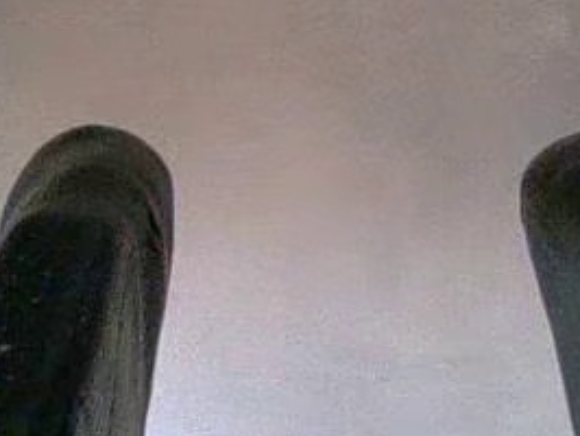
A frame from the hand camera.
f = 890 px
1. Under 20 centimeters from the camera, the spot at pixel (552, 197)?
yes
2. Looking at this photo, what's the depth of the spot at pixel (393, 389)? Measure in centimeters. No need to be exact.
approx. 61 centimeters
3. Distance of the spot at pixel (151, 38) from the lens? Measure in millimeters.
approx. 587 millimeters
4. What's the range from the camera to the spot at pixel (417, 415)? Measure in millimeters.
approx. 611 millimeters
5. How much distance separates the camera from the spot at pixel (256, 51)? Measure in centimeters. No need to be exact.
approx. 58 centimeters
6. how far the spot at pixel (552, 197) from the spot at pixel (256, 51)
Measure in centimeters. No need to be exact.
approx. 50 centimeters
